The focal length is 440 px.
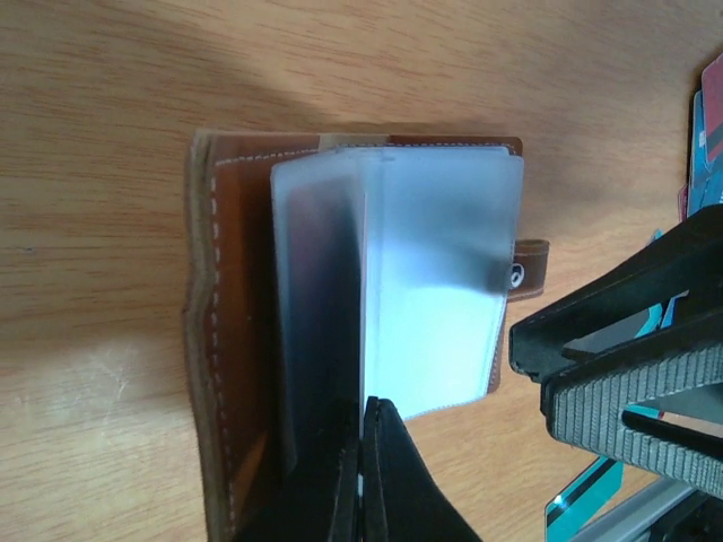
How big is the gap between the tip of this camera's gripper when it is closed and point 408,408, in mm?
67

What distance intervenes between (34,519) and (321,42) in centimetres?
14.5

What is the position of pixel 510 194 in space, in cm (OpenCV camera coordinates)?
(5.2, -2.5, 15.2)

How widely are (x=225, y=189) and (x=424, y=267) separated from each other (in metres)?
0.07

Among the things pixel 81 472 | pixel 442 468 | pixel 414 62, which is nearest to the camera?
pixel 81 472

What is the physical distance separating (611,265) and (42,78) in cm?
24.7

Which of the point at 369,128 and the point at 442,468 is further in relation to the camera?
the point at 442,468

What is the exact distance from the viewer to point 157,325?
11.5 centimetres

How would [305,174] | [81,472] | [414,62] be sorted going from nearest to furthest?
1. [305,174]
2. [81,472]
3. [414,62]

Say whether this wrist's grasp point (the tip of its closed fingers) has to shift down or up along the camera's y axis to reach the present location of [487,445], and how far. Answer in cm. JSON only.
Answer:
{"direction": "down", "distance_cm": 5.2}

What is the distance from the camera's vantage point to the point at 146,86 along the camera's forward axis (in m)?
0.10

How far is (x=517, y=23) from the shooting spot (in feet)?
0.50

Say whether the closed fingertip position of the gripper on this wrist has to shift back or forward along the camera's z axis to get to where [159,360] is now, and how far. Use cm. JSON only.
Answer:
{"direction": "forward", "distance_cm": 2.3}

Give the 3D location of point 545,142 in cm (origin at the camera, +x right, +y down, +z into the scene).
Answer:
(7.6, -5.0, 17.8)

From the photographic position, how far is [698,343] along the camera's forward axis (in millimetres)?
89

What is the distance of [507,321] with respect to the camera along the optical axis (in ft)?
0.64

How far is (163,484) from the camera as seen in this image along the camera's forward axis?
5.05 inches

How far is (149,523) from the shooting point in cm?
12.9

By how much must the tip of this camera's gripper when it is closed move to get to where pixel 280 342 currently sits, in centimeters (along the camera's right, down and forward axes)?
(-1.8, -1.7, 0.7)

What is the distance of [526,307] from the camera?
20.0cm

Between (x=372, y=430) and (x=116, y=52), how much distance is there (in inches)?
3.75

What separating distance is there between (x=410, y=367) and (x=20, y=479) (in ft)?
0.37

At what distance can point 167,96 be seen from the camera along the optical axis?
0.337ft

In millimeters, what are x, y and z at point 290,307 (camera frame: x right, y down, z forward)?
(-15, 9, 99)

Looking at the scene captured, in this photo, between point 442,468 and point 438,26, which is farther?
point 442,468

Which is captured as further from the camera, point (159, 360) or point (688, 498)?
point (688, 498)

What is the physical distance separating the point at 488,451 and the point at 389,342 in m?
0.11
